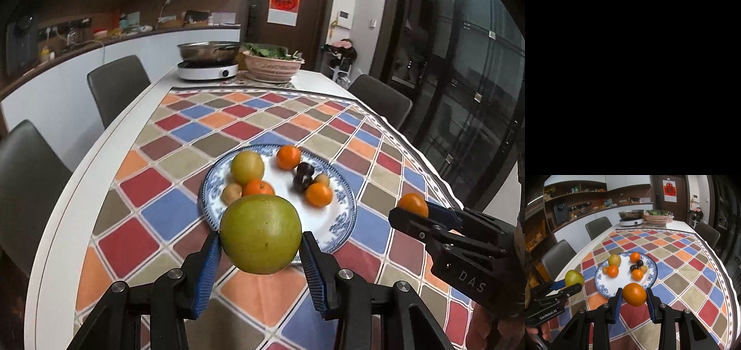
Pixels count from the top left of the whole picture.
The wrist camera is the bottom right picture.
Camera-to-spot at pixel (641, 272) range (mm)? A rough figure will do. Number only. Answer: 239
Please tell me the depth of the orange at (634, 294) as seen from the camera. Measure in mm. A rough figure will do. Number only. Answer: 99
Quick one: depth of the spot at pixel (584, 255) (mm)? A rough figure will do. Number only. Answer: 418
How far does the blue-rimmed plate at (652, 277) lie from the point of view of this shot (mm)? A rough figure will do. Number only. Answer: 240
